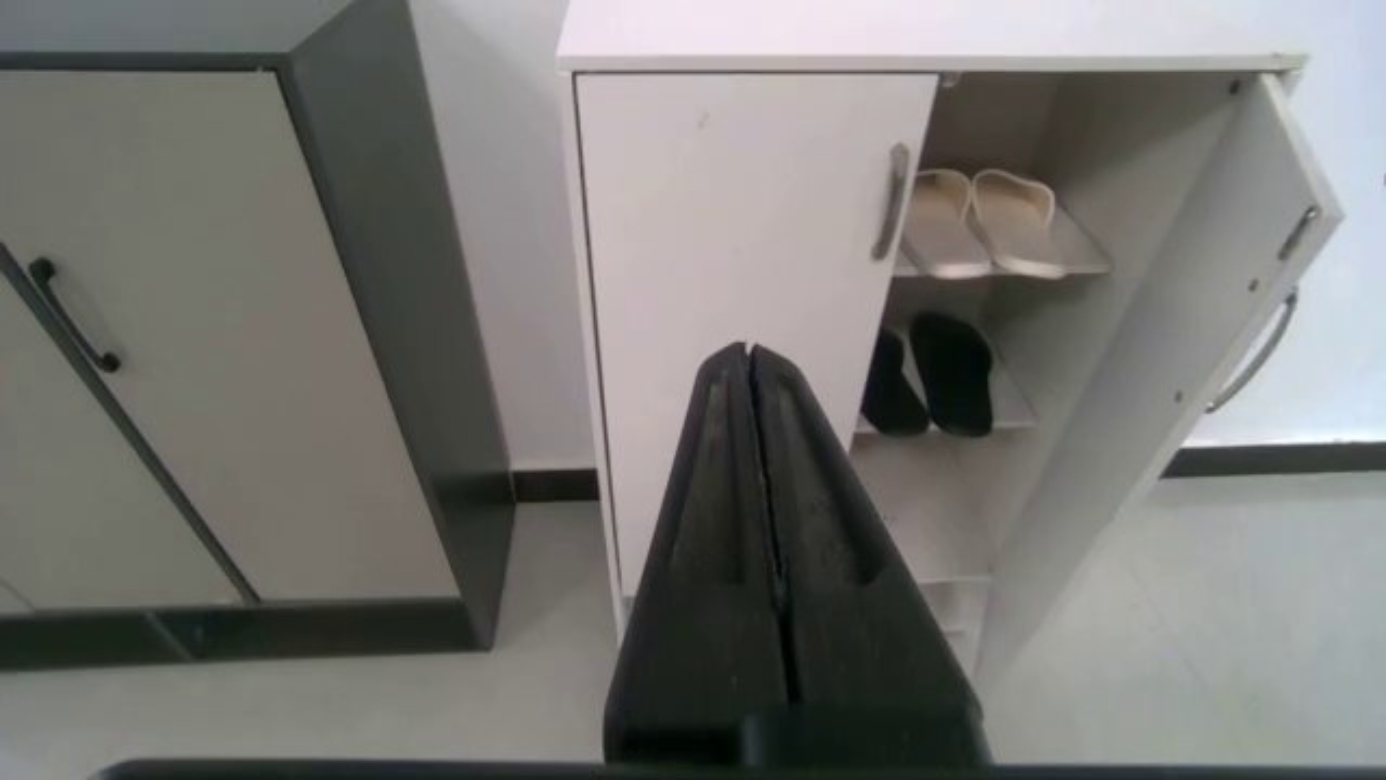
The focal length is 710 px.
Prompt: Does the black slipper at (x=949, y=347) have to shift right or left so it's in the horizontal middle of the photo?
Response: Left.

Prompt: Is a gripper opening of 4 centimetres wide enough to fit around the black slipper at (x=949, y=347)? (yes/no)
Response: No.

Prompt: Compared with the black slipper at (x=949, y=347), is the slim vertical handle at (x=897, y=150) down or up in the picture?
Response: Up.

